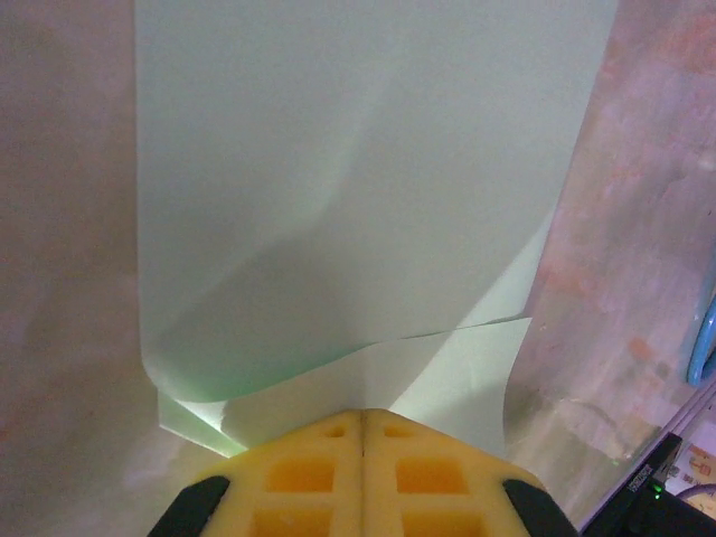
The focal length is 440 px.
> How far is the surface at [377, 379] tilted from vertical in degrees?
90
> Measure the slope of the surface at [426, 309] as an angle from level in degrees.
0
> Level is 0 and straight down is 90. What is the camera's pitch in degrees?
45
